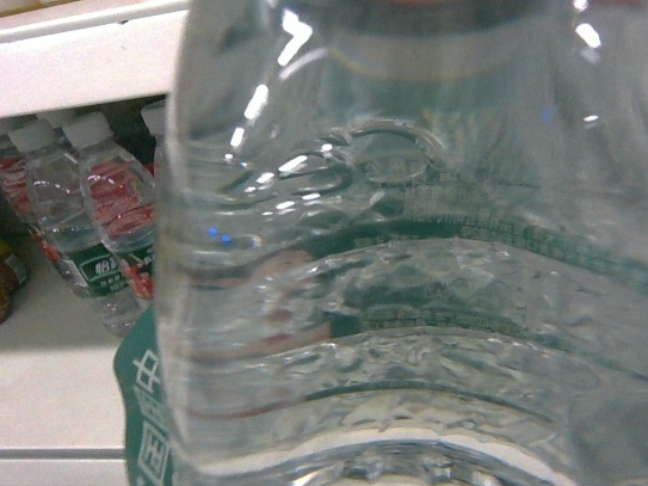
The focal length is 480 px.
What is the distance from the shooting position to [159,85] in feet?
0.639

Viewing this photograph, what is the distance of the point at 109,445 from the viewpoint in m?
0.399

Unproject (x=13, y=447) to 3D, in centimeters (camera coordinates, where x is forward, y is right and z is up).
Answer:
(42.3, -26.3, -17.4)

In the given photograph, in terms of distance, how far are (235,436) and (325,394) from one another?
28 millimetres

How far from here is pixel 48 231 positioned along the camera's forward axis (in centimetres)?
44.2

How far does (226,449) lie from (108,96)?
0.499ft

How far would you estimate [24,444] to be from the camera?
0.422 m

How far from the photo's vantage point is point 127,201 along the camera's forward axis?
400 mm

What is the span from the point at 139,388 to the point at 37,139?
0.372 metres

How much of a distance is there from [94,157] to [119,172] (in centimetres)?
2.2

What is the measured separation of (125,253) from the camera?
0.419 metres

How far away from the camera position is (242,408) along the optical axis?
0.464ft

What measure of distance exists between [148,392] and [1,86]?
0.165 metres

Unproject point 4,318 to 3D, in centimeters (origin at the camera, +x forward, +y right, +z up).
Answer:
(58.5, -37.6, -8.9)

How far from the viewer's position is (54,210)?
43.0 centimetres

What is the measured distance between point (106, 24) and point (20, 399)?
1.372 feet

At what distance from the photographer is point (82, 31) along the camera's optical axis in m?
0.192

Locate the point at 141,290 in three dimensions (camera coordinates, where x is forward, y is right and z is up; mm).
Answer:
(444, -165, -44)
